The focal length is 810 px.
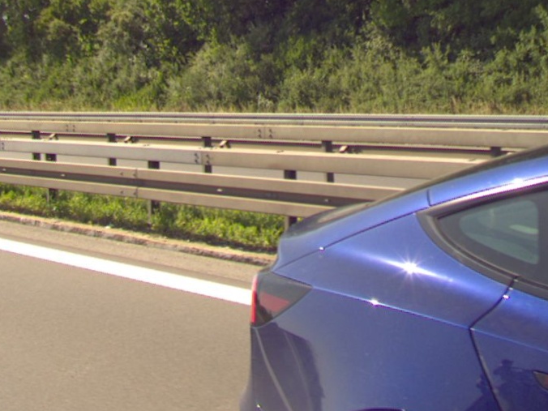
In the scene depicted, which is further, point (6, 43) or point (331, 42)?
point (6, 43)

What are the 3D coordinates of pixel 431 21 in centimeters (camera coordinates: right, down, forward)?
(569, -644, 2847)

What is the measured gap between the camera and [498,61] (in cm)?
2532

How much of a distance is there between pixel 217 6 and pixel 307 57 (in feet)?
23.5

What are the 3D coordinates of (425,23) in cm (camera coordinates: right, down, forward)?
(544, -629, 2822)

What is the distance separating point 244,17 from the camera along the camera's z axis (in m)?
35.0

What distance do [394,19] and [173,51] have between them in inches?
504

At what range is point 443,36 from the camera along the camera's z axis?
28.8m

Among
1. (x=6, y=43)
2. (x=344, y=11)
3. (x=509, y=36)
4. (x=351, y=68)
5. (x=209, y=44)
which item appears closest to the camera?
(x=509, y=36)

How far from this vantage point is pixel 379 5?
29.5 meters

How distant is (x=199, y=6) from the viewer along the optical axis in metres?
36.9

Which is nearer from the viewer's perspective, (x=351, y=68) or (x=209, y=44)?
(x=351, y=68)

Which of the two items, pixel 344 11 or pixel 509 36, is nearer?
pixel 509 36

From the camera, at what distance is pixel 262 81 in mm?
32612

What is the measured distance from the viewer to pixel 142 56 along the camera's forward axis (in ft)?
130

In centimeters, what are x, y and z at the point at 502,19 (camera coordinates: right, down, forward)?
(765, -605, 2634)

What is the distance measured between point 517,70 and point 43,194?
18.3 metres

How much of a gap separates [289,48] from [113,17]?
458 inches

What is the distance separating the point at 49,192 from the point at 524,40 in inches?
747

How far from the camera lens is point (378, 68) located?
29387 mm

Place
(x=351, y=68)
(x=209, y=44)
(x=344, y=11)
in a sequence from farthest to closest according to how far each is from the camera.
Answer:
(x=209, y=44)
(x=344, y=11)
(x=351, y=68)

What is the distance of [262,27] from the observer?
34.5 m

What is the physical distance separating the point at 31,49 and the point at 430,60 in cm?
2728
